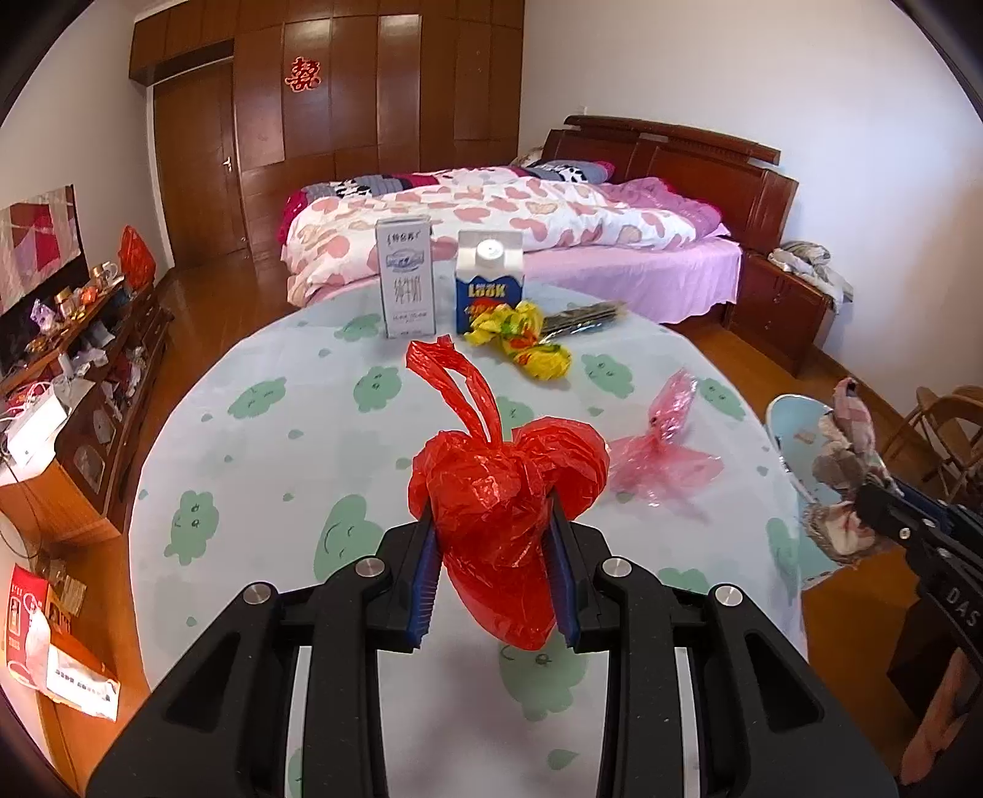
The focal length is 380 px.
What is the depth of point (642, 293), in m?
1.309
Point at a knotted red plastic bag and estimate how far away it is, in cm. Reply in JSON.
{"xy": [486, 488], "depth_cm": 9.6}
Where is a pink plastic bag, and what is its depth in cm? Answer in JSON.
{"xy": [650, 466], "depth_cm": 25.7}
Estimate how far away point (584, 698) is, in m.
0.142
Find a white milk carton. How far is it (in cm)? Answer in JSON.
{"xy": [400, 239], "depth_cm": 34.3}
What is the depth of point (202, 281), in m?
2.375
